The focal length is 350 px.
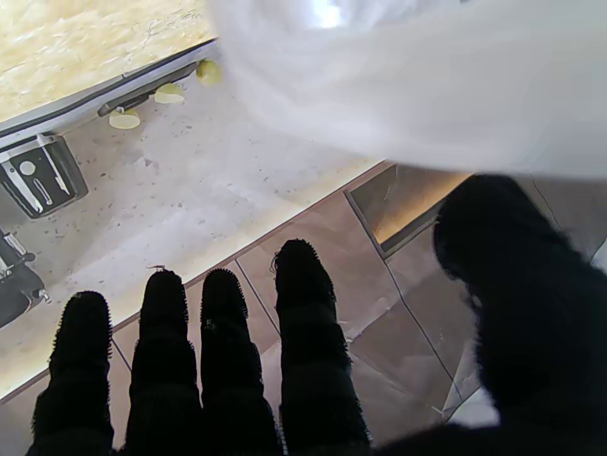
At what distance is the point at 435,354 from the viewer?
68.6 centimetres

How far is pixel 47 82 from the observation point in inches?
14.29

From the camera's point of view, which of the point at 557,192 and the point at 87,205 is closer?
the point at 87,205

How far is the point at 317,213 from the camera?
24.28 inches

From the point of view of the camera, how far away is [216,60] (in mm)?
562

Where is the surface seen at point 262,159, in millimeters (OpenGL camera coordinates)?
(-72, 115, -580)

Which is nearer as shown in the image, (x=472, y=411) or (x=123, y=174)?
(x=123, y=174)

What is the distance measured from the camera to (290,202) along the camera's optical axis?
23.49 inches

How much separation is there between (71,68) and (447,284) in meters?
0.709

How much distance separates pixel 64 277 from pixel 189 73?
378mm

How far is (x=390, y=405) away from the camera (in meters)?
0.645

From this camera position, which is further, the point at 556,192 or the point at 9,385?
the point at 556,192

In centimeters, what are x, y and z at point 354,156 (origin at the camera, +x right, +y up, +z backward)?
(8.9, 13.2, -65.2)

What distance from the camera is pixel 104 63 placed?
1.307 ft

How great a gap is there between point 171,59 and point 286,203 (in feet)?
0.992

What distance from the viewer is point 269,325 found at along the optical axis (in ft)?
1.887

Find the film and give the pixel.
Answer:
(432,82)

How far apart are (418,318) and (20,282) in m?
0.667
